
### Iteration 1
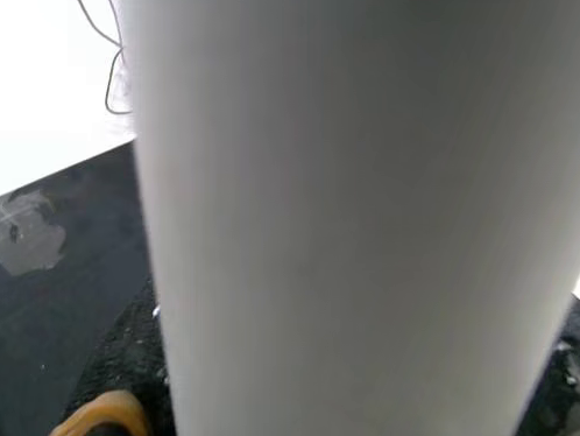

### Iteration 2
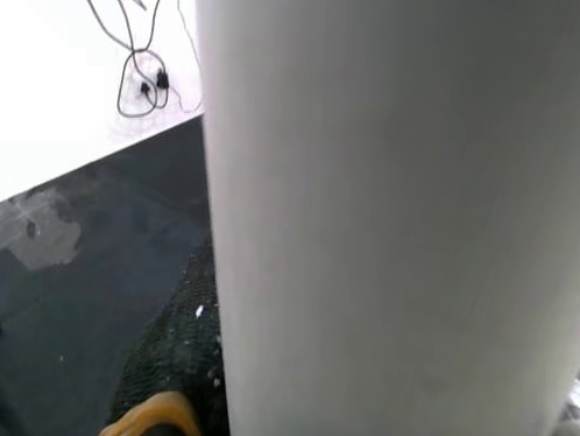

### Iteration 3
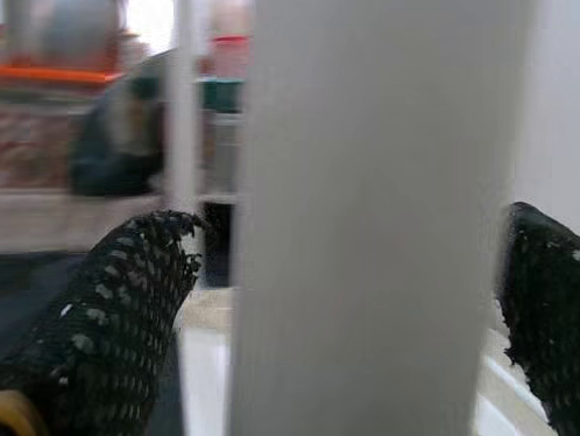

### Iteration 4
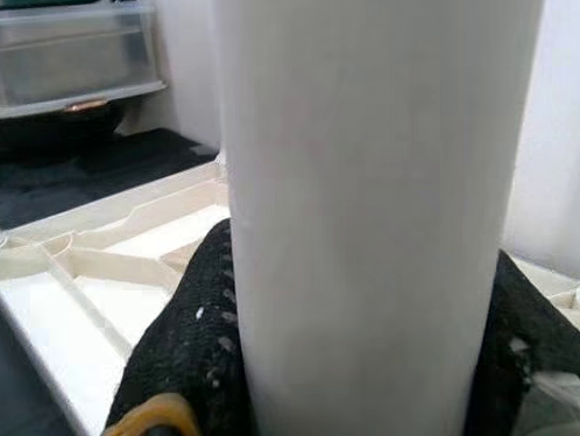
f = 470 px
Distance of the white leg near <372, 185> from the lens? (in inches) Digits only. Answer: 2.0
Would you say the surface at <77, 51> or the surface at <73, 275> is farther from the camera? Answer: surface at <77, 51>
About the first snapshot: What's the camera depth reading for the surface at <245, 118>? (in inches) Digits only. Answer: 2.1
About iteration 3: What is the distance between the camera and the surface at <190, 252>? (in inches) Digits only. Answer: 3.9
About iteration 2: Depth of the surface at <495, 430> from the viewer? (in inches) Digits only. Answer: 2.6
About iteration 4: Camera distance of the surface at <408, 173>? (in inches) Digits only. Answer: 2.0
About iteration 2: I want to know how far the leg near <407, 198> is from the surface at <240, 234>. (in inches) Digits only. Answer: 0.9
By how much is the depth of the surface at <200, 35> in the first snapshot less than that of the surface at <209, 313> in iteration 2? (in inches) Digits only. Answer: 0.8
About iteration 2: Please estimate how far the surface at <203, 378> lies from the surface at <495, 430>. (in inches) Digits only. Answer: 1.6
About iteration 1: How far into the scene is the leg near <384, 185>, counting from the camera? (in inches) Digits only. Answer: 2.1
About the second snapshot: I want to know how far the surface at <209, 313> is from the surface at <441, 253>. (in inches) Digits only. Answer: 1.4
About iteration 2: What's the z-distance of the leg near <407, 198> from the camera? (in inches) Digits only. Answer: 2.0
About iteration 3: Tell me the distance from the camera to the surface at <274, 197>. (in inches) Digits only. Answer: 2.5
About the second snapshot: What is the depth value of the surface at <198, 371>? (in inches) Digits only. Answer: 2.7
